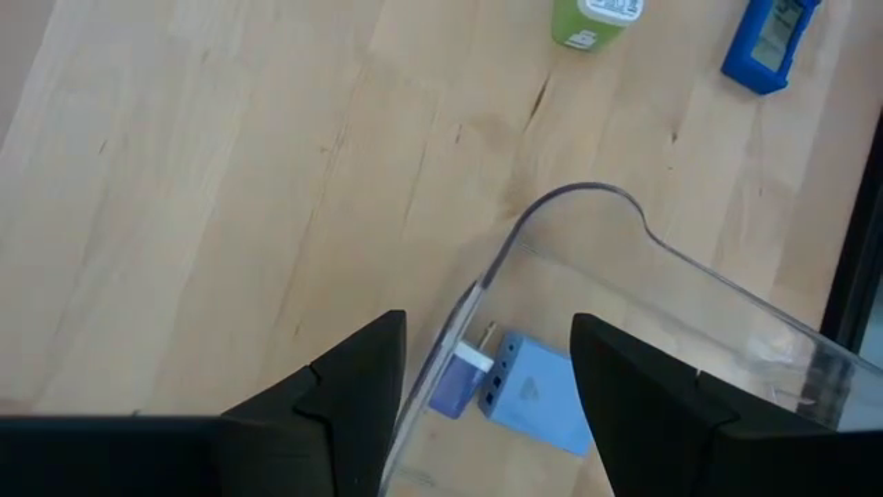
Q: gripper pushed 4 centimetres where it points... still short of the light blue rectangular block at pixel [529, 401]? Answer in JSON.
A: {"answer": true}
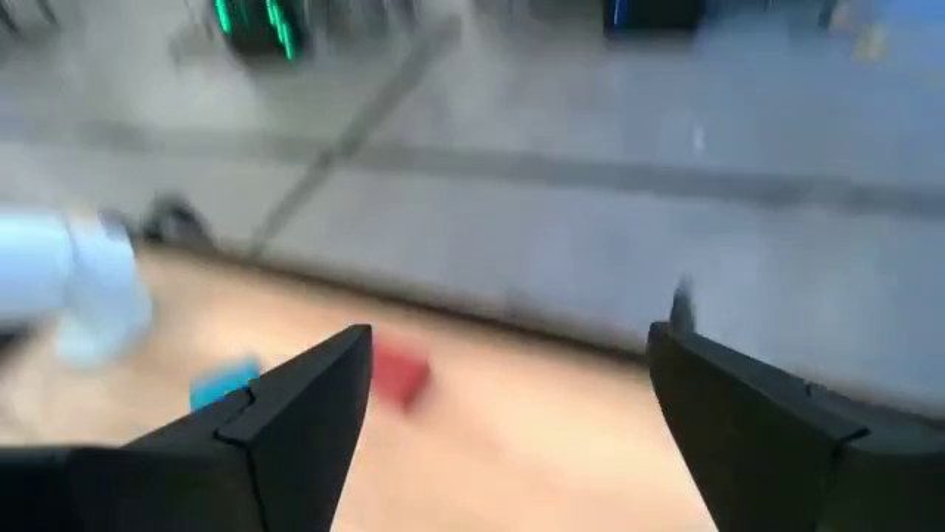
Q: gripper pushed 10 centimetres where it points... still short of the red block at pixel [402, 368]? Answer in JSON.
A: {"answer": true}
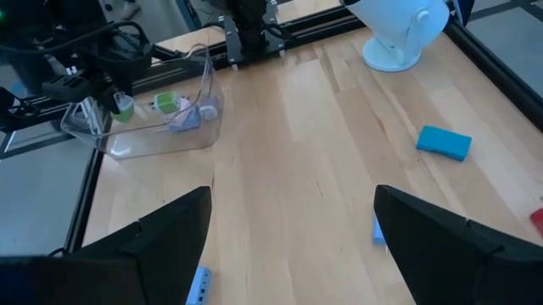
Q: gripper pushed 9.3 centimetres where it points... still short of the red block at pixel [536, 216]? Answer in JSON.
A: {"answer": true}
